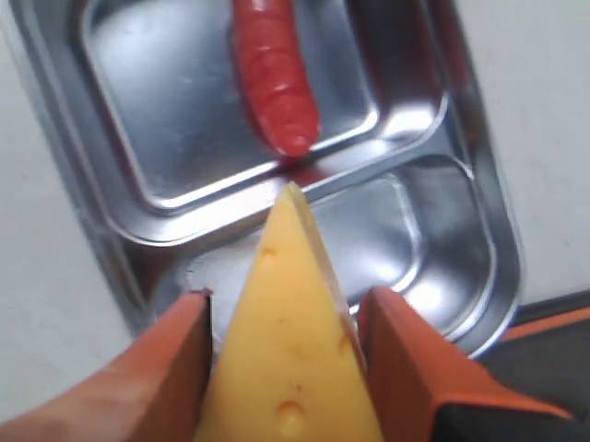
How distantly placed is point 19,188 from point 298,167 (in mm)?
122

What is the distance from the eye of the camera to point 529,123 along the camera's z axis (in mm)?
256

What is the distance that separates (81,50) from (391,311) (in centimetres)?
16.9

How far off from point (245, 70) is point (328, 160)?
57mm

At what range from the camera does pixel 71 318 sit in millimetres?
205

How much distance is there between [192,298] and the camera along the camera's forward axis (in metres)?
0.106

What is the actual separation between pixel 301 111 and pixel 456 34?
0.069 m

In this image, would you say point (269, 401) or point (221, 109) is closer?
point (269, 401)

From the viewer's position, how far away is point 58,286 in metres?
0.203

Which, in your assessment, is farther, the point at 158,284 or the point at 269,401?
the point at 158,284

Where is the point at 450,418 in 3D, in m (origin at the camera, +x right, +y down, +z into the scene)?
(0.023, 0.032, 0.068)

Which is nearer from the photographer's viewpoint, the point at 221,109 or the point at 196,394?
the point at 196,394

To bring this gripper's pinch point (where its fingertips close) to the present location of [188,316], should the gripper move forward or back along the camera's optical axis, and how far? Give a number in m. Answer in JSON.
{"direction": "back", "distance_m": 0.022}

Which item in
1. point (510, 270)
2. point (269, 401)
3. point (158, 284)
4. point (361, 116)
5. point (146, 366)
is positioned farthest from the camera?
point (361, 116)

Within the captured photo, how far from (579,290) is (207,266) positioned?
22.0 centimetres

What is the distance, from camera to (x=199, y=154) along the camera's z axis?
0.211m

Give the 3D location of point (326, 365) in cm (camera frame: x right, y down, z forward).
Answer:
(0.8, 3.8, 10.4)

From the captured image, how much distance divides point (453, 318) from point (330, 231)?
0.229ft

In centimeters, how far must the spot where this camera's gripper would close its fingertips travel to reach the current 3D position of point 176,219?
9.9

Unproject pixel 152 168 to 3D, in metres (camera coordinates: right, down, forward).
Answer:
(-0.064, -0.015, 0.207)

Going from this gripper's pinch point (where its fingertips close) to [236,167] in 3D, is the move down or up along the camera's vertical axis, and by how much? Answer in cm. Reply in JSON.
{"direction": "up", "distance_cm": 4.8}

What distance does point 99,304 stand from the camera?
207mm

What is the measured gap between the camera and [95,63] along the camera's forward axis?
197 mm

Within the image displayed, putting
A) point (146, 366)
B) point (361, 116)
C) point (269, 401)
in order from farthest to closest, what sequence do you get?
point (361, 116)
point (269, 401)
point (146, 366)

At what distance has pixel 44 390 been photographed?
205 mm

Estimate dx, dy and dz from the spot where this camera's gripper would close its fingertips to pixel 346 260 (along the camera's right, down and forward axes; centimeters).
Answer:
(2.8, -0.1, 11.3)

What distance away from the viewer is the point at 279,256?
0.115 meters
